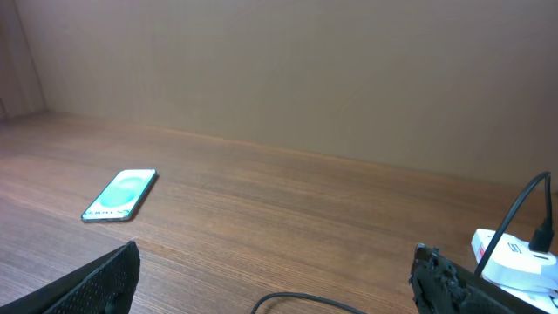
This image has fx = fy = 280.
range to the phone at pixel (115, 206): 42.3cm.
the phone at pixel (115, 206) left-right relation to gripper: Left.
